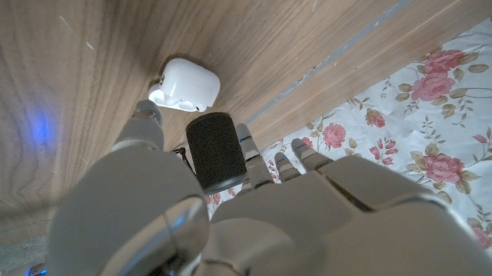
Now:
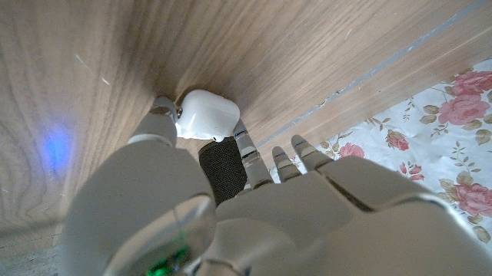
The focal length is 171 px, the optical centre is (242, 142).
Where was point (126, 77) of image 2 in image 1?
[109, 43]
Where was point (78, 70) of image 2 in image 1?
[63, 32]
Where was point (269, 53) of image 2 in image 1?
[242, 22]
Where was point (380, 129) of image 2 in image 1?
[360, 108]
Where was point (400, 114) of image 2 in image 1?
[378, 93]
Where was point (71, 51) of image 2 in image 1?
[55, 13]
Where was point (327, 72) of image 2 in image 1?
[301, 45]
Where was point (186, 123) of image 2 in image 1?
[168, 89]
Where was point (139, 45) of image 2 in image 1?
[119, 9]
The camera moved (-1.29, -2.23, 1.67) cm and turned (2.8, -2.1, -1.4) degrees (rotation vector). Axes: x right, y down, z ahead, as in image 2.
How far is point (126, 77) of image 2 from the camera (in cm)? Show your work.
Same point in image 1: (109, 43)
Lens distortion: small, but non-square pixels can throw off triangulation
Estimated depth ≈ 11.0 cm
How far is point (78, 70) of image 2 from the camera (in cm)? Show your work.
Same point in image 1: (63, 32)
Lens distortion: small, but non-square pixels can throw off triangulation
Estimated depth ≈ 9.6 cm
